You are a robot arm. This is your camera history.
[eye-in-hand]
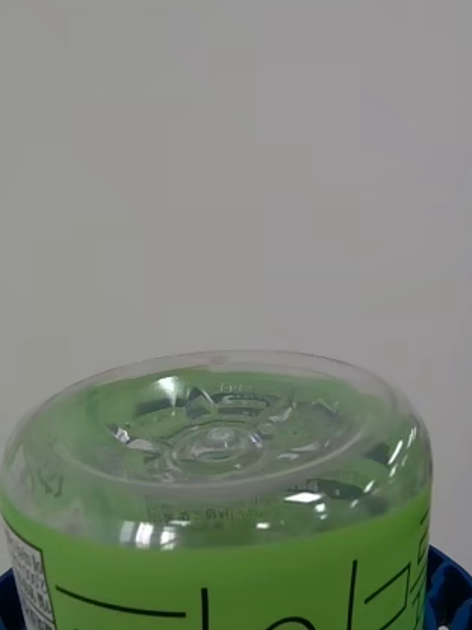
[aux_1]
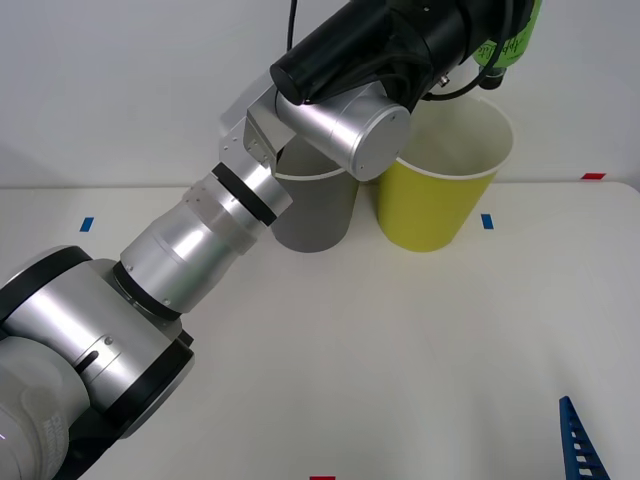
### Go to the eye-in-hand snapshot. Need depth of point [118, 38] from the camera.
26.6 centimetres

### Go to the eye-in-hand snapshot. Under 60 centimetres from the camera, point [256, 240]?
Yes

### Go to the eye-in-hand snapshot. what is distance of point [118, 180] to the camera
27.0 centimetres

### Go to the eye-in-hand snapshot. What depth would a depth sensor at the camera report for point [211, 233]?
29.8 centimetres

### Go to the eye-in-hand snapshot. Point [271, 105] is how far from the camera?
31.9 centimetres

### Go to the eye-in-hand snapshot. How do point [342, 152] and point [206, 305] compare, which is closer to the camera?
Point [206, 305]

